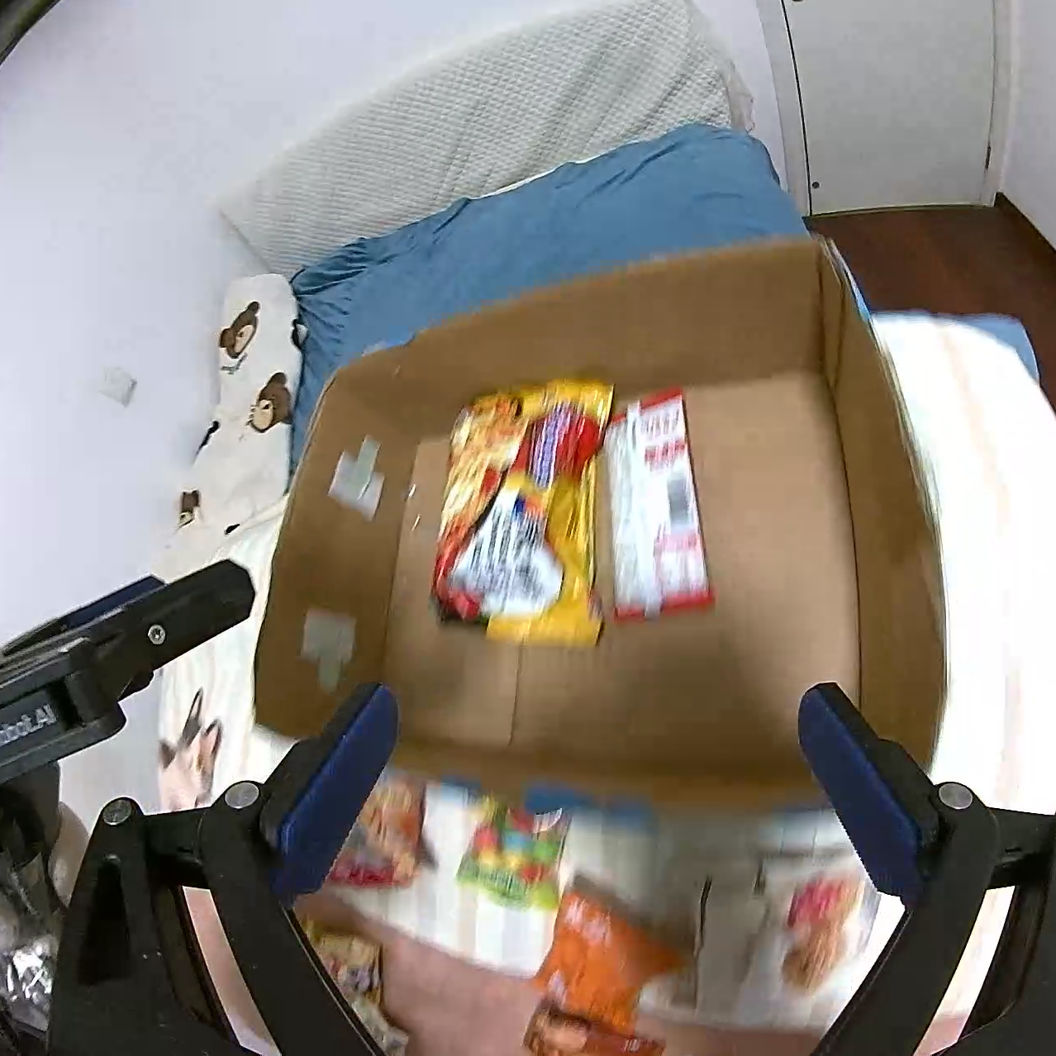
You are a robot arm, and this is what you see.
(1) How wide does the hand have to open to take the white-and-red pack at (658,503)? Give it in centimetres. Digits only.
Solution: 5.2
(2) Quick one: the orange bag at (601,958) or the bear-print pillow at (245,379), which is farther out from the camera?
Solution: bear-print pillow
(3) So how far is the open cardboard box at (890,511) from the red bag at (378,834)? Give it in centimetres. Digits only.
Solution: 36.7
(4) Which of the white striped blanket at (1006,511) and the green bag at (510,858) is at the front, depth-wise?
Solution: white striped blanket
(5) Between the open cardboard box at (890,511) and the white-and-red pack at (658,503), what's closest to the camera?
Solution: open cardboard box
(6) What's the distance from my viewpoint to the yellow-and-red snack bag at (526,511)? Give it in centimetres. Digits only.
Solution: 29.1
